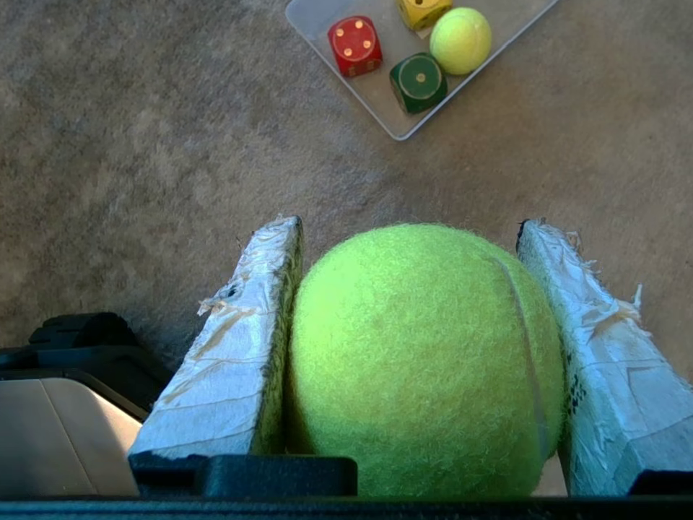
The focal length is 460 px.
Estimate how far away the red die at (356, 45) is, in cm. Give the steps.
Real span ≈ 5.2 cm
Opposite edges: (333, 52), (379, 39)
Span in the image = √((379 − 333)² + (52 − 39)²) = 48 px
Distance = focal length × real span ÷ span in the image = 460 × 5.2 ÷ 48 = 49.8 cm
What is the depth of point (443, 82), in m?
0.50
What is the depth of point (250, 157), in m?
0.56
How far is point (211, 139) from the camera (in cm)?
55.6
